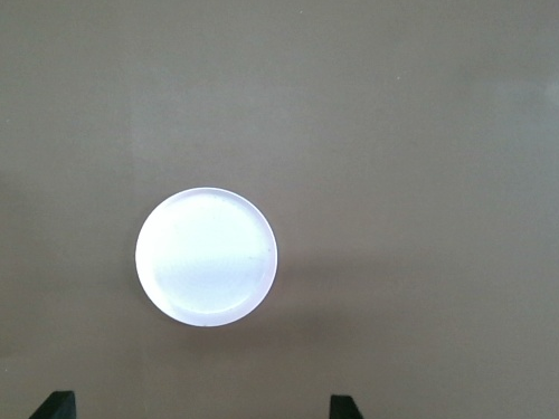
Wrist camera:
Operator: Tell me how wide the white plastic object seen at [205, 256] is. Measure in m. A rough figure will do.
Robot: about 0.19 m
